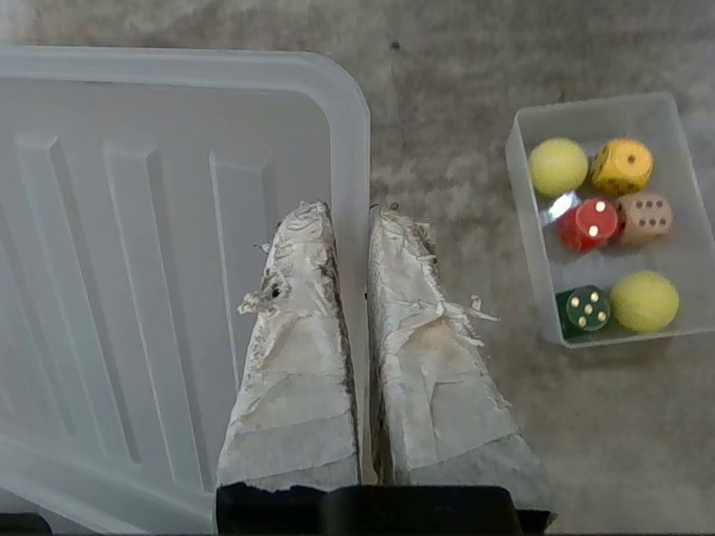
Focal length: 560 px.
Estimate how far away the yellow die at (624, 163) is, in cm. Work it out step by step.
True size ≈ 6.5 cm
Endpoints: (609, 194), (636, 140)
Apparent size = √((636 - 609)² + (194 - 140)²) = 60 px
Distance from the camera = focal length × true size / apparent size = 560 × 6.5 / 60 = 60.7 cm
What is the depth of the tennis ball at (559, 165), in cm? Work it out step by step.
True size ≈ 6.5 cm
Endpoints: (529, 176), (586, 156)
Apparent size = √((586 - 529)² + (176 - 156)²) = 60 px
Distance from the camera = focal length × true size / apparent size = 560 × 6.5 / 60 = 60.7 cm
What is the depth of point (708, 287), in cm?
58.2
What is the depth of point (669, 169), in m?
0.61
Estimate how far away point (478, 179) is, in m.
0.69
